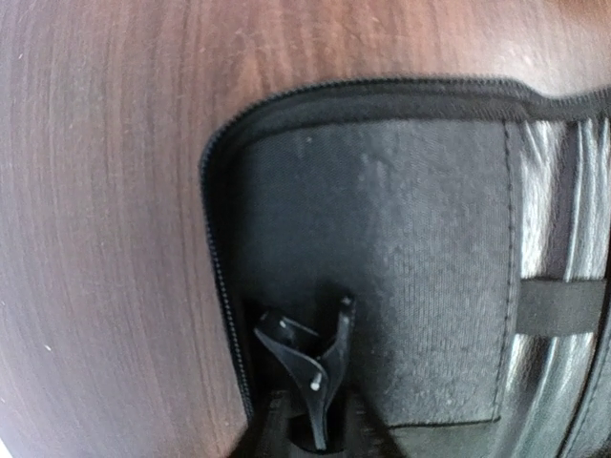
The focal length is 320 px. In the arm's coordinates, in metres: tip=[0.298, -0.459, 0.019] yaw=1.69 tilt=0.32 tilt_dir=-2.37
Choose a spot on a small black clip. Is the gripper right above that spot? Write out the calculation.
Small black clip: pixel (320, 367)
Spot straight below the gripper: (317, 404)
Error right in the picture ≈ 0.002 m
Error up in the picture ≈ 0.020 m
Picture right, in the arm's axes = (cos(yaw), sin(yaw)) = (cos(1.69), sin(1.69)) = (-0.119, 0.993)
Picture up, in the arm's axes = (-sin(yaw), cos(yaw)) = (-0.993, -0.119)
Move = error right · picture right + error up · picture up = 0.002 · (-0.119, 0.993) + 0.020 · (-0.993, -0.119) = (-0.020, 0.000) m
New position = tip + move = (0.298, -0.459) + (-0.020, 0.000) = (0.278, -0.459) m
Length of the move = √((-0.020)² + 0.000²) = 0.02000 m
Lined up (within 0.02 m)? 0.02000 ≥ 0.02, so no
